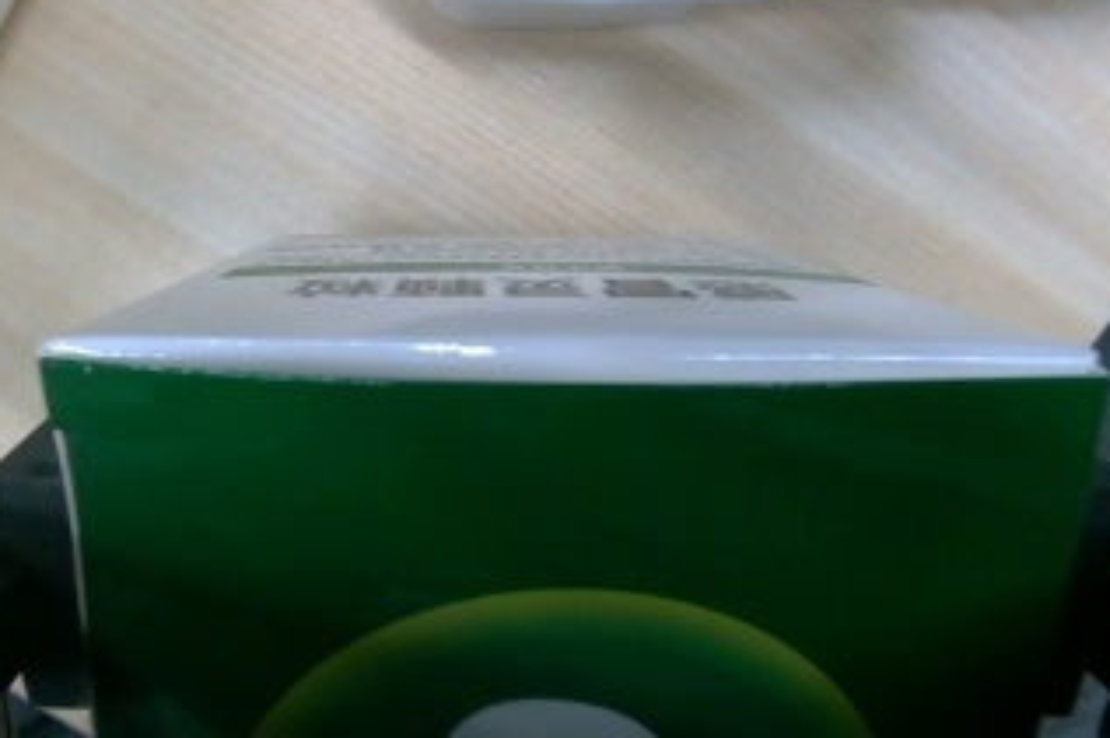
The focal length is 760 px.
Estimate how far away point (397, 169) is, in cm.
15.0
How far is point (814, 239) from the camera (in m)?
0.15
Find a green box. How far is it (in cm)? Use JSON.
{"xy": [656, 484], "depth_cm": 5.2}
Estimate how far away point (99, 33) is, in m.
0.15
